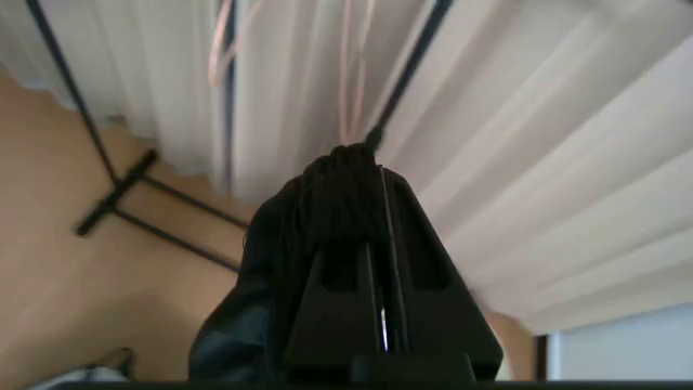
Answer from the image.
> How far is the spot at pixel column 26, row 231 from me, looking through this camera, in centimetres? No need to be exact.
115 cm.
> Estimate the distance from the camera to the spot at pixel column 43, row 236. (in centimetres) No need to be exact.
116 cm.
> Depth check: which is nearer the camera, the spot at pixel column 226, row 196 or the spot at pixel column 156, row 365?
The spot at pixel column 156, row 365.
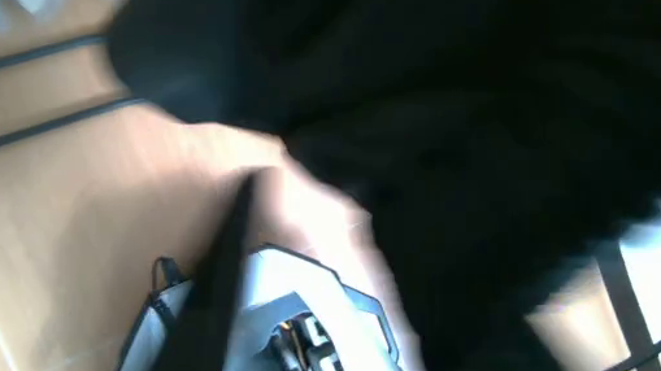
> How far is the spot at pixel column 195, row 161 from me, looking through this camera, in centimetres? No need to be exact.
104 cm.
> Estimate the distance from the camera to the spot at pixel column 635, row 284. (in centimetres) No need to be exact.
145 cm.
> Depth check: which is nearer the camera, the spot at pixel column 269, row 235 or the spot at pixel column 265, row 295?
The spot at pixel column 265, row 295.
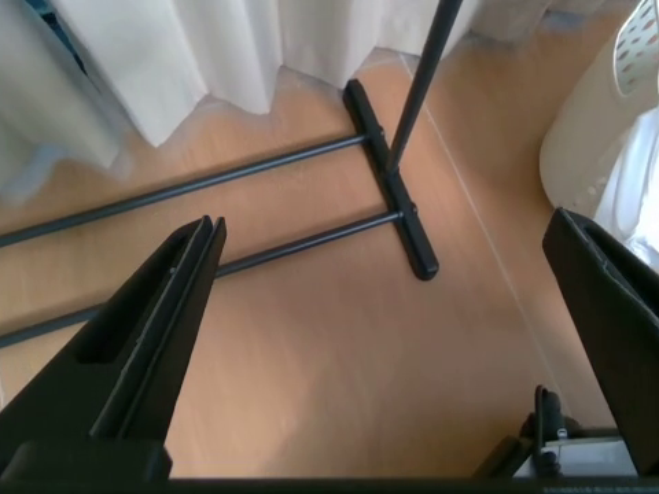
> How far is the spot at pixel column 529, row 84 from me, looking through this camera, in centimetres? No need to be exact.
93 cm.
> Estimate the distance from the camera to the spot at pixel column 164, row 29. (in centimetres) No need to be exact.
65 cm.
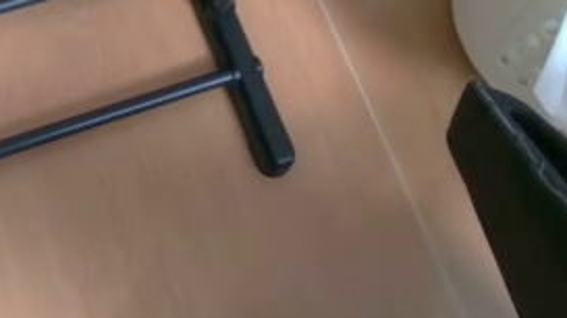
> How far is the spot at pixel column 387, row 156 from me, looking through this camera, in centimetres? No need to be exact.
83 cm.
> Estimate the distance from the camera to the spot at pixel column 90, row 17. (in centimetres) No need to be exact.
78 cm.
